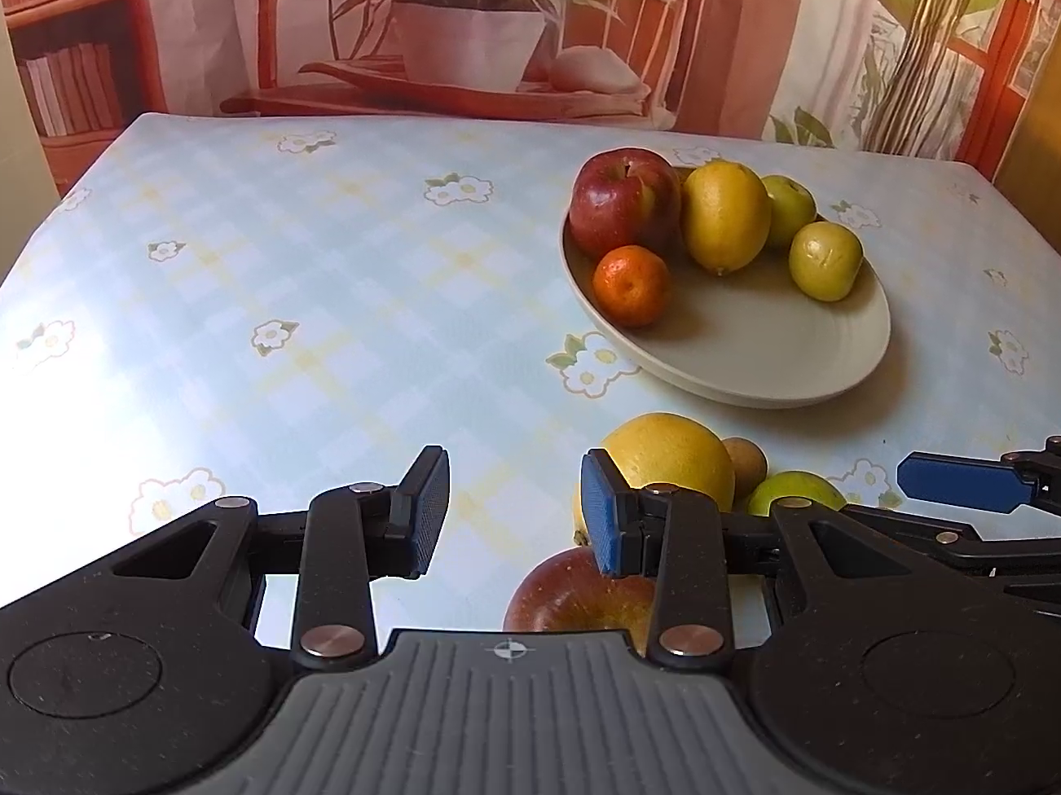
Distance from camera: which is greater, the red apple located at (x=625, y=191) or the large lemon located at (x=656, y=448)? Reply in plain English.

The red apple is the more distant one.

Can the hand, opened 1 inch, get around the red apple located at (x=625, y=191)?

nope

